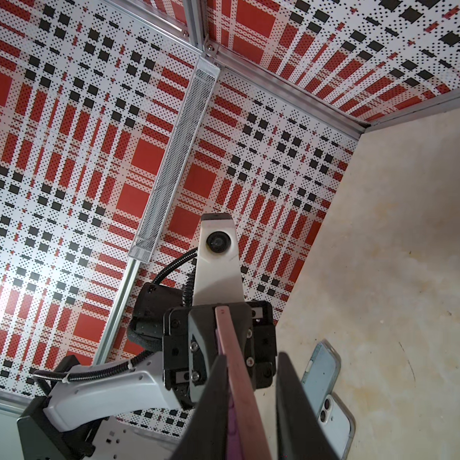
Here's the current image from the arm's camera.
Where's the phone at (334,417) relative to the claw, left or right? Reply in plain English.
Pretty sure it's right.
Distance from the jaw tips to the phone at (334,417) along the approach axis (m)? Round it. Reply in plain English.
0.16 meters more.
